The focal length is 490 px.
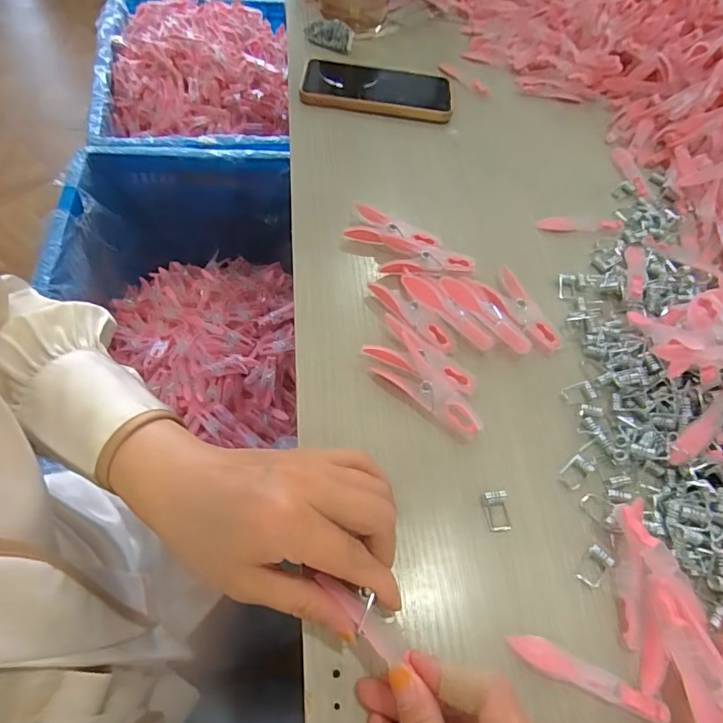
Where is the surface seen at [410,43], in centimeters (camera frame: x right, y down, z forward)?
(5.9, -38.4, 59.7)

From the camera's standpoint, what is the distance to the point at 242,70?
109.9 cm

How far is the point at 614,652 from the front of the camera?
0.262 meters

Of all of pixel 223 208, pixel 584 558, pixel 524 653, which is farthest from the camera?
pixel 223 208

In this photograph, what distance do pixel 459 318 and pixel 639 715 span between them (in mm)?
245

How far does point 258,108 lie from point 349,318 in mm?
880

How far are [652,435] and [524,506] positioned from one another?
10.2 centimetres

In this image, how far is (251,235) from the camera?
1.068 metres

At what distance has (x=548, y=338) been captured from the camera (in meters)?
0.365

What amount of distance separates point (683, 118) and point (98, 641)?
671 mm

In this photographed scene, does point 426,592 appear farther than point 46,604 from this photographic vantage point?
Yes

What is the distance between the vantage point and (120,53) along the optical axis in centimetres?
109.0

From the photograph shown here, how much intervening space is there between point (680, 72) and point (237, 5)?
1.064 meters

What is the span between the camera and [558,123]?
21.11 inches

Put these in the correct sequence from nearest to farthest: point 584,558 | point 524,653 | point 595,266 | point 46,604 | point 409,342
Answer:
point 46,604, point 524,653, point 584,558, point 409,342, point 595,266

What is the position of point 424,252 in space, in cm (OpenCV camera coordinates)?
(5.0, -8.6, 38.9)

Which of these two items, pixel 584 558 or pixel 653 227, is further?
pixel 653 227

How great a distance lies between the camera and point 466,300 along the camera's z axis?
36.2 centimetres

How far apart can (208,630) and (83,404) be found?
281 millimetres

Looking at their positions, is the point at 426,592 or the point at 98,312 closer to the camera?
the point at 426,592

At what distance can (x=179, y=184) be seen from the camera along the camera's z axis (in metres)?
0.987

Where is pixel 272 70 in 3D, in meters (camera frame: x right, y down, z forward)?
(-0.201, -0.657, 1.116)

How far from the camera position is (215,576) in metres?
0.237
